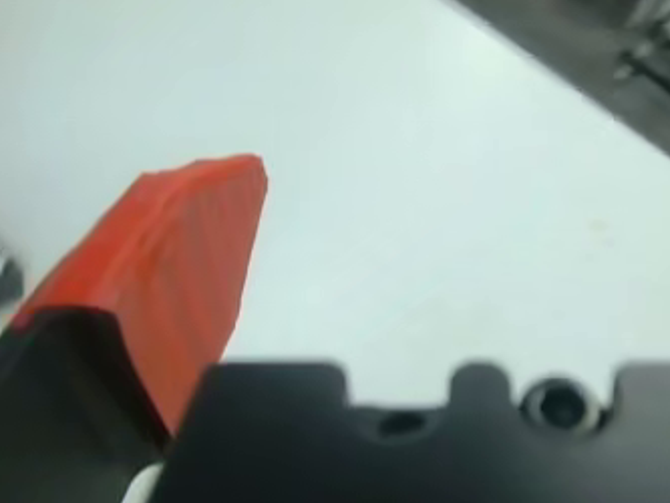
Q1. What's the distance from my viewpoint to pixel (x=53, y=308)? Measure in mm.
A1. Pixel (x=53, y=308) sits 79 millimeters from the camera.

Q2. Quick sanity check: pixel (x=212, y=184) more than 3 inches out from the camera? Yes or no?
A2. yes

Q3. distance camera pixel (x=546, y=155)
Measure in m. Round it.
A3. The z-distance from the camera to pixel (x=546, y=155) is 0.47 meters.

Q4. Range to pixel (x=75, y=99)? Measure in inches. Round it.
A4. The range from the camera to pixel (x=75, y=99) is 14 inches.

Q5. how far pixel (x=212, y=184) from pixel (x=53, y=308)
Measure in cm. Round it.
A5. A string stretched from pixel (x=212, y=184) to pixel (x=53, y=308) would measure 3 centimeters.

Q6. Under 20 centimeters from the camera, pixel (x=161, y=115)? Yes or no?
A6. no

